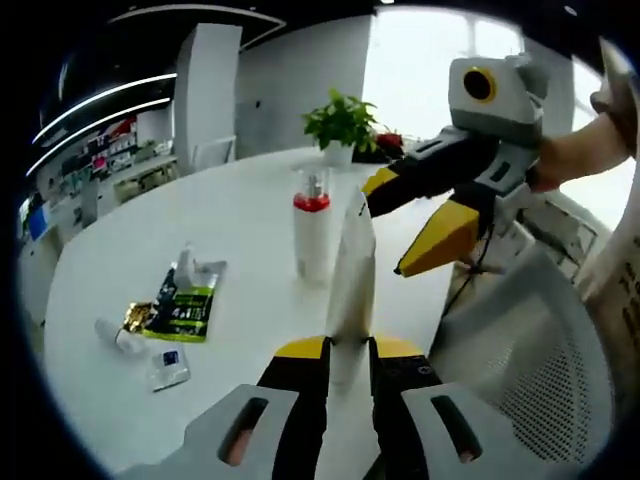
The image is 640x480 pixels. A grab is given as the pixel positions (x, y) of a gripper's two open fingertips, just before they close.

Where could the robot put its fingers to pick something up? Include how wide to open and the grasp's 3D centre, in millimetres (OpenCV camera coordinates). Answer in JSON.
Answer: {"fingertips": [[171, 288], [205, 260]], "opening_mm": 82, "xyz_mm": [-251, 45, 281]}

